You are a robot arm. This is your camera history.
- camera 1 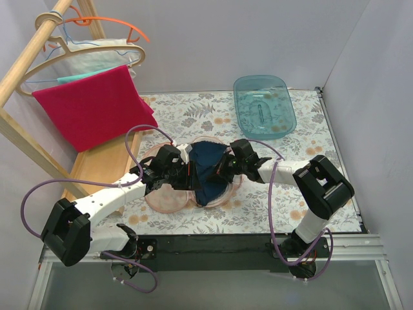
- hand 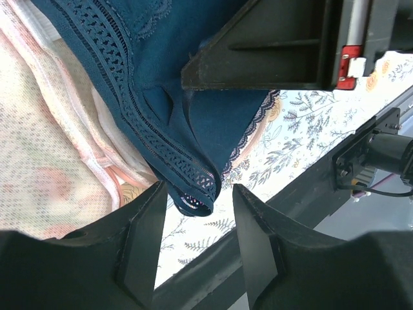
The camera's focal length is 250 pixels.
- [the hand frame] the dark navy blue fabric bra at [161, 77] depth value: 172 millimeters
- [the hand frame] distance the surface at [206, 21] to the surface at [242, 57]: 53 millimeters
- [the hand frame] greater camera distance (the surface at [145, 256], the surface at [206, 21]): the surface at [206, 21]
